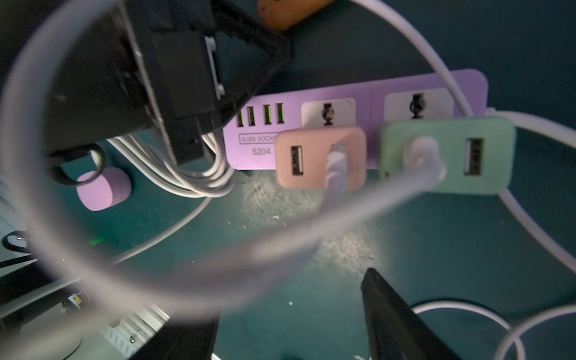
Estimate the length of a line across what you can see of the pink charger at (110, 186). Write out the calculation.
Physical size ≈ 5.8 cm
Edges: (83, 204), (127, 176)
Apparent size = √((127 − 83)² + (204 − 176)²) = 52 px
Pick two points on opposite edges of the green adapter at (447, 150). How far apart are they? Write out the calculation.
Physical size ≈ 2.7 cm
Edges: (446, 192), (449, 119)
Apparent size = √((449 − 446)² + (192 − 119)²) = 73 px
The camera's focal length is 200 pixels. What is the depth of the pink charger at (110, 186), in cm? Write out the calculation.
Depth = focal length × physical size ÷ apparent size = 200 × 5.8 ÷ 52 = 22.3 cm
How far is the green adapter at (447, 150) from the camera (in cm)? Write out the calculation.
Depth = focal length × physical size ÷ apparent size = 200 × 2.7 ÷ 73 = 7.4 cm
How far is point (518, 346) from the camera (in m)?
0.146
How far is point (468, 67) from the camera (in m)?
0.126
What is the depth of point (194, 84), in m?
0.086
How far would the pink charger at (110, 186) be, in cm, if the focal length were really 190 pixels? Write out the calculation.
Depth = focal length × physical size ÷ apparent size = 190 × 5.8 ÷ 52 = 21.2 cm
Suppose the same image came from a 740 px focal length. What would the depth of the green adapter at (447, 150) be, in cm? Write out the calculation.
Depth = focal length × physical size ÷ apparent size = 740 × 2.7 ÷ 73 = 27.4 cm
